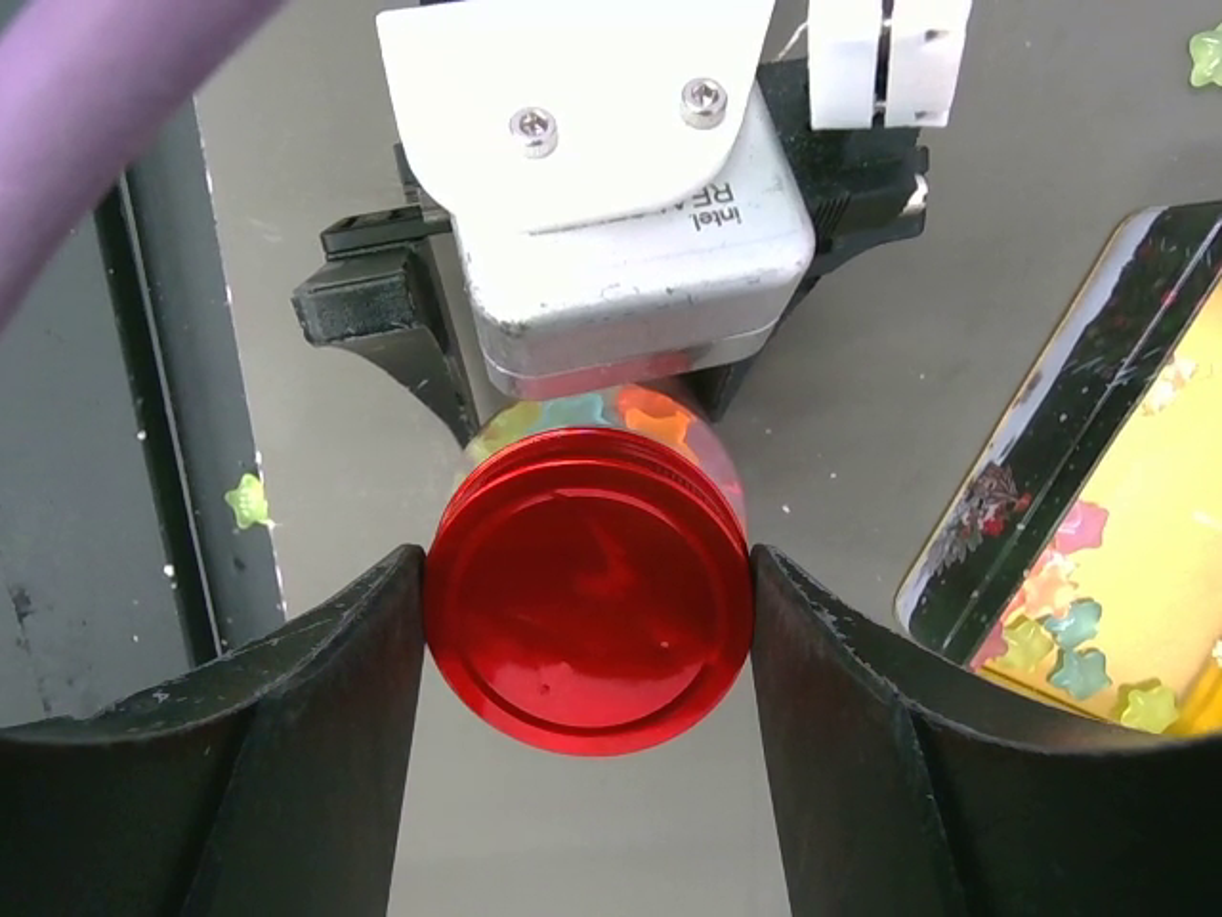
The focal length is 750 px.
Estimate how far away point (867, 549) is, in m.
0.28
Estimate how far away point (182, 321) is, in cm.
27.6
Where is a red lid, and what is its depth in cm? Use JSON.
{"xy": [592, 616], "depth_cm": 14.5}
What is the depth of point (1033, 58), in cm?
23.6
